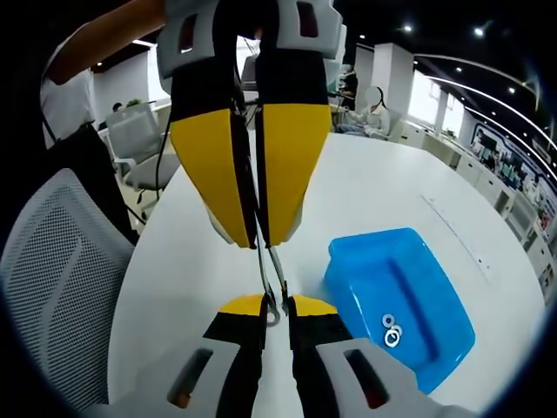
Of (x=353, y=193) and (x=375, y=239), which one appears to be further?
(x=353, y=193)

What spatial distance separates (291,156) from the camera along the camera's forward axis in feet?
0.174

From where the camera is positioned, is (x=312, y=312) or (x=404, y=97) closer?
(x=312, y=312)

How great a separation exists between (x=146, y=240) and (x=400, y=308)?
1.100 feet

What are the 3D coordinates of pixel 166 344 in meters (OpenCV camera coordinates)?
(-0.106, 0.123, 0.115)

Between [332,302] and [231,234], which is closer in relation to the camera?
[231,234]

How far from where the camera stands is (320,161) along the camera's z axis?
1.443 ft

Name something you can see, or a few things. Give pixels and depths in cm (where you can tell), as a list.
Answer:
- mesh chair (60, 288)
- blue container (419, 288): 15.6 cm

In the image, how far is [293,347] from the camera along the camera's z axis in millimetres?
64

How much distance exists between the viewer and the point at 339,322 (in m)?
0.071

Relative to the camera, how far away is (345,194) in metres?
0.326

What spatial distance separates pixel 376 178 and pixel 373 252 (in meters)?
0.271

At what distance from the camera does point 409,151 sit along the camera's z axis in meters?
0.684

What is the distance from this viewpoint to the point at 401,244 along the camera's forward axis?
187mm

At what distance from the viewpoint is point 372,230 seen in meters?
0.254

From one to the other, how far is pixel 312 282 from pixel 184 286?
13.8 cm

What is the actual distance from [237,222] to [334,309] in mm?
66

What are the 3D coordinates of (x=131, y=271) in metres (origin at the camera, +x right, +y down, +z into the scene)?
(-0.187, 0.074, 0.169)
